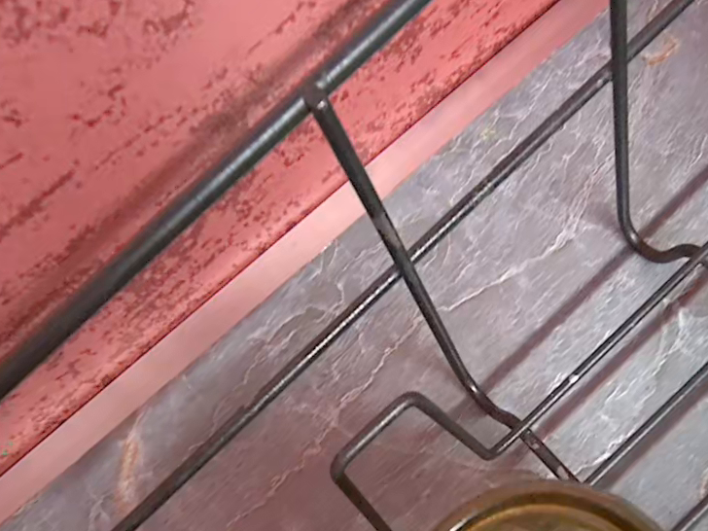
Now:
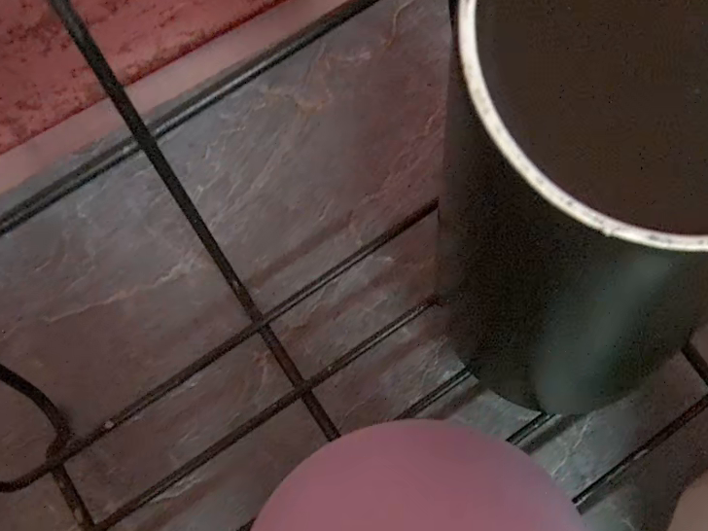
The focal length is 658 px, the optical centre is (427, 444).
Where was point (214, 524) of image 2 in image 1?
[668, 475]
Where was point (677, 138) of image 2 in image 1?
out of view
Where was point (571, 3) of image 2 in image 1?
out of view
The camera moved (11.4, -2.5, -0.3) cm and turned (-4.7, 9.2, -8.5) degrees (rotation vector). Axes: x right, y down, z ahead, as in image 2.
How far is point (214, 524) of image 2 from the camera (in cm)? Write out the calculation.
Same point in image 1: (668, 475)
Lens distortion: small
Without the rotation = (668, 475) rotated by (4.7, -9.2, 8.5) degrees = (551, 447)
Parallax in x = 551 - 214 = 337 px
Pixels from centre = 551 - 427 = 124 px
Depth = (focal length × move right - pixels from centre × move ahead) / parallax = (658 × 11.4 - 124 × (-0.3)) / 337 = (7501.2 - (-37.2)) / 337 = 7538.4 / 337 = 22.4 cm
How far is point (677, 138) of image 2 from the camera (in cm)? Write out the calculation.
Same point in image 1: out of view, so can't triangulate
Depth ≈ 12.0 cm
